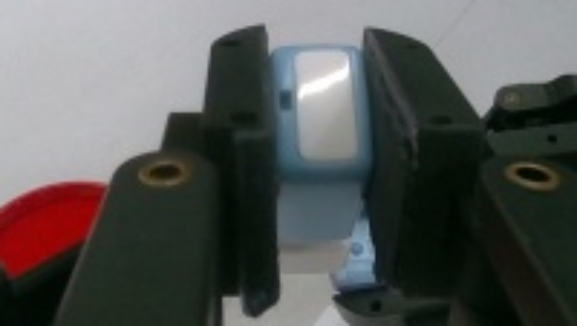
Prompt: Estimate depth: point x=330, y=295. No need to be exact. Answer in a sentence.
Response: In this image, the depth of point x=330, y=295 is roughly 25 cm.

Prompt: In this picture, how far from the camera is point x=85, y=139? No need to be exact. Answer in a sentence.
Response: The distance between the lens and point x=85, y=139 is 28 cm.

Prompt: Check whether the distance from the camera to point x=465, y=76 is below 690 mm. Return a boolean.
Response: True

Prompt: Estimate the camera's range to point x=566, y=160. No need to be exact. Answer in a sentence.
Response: In this image, the depth of point x=566, y=160 is roughly 18 cm.

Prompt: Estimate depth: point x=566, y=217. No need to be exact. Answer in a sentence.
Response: Measured from the camera, point x=566, y=217 is 7 cm away.

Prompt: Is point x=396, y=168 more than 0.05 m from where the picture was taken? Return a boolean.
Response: True

